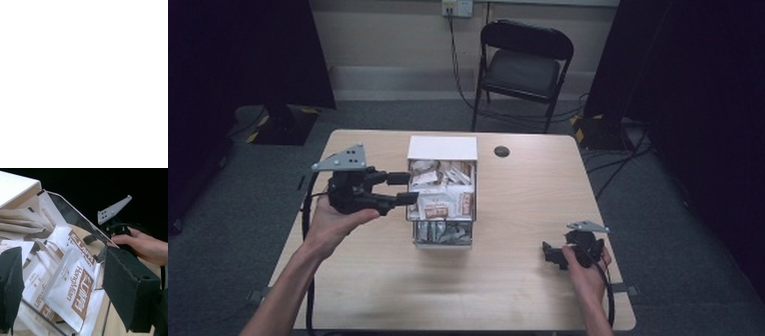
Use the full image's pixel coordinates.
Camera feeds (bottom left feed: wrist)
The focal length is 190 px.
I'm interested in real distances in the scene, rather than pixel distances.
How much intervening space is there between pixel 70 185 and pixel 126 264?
796 millimetres

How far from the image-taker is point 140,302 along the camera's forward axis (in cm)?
7.9

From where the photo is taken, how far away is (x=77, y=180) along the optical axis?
31.46 inches

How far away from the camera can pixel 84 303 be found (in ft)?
0.54

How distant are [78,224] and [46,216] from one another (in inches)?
1.48

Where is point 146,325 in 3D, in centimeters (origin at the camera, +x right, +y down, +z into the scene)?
(2.4, 2.9, 8.3)

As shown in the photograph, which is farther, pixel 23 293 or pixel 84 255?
pixel 84 255

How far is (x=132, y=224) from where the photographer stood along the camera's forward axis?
1.566ft

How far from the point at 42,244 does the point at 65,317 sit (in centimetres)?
6.9

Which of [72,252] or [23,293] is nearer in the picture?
[23,293]

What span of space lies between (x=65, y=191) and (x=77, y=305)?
0.77 meters

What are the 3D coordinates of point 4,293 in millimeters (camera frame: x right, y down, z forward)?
(-30, 16, 68)

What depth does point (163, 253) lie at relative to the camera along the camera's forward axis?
446mm

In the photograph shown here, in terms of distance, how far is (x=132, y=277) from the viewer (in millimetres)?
81

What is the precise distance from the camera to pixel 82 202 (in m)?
0.82

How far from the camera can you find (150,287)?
7.7cm
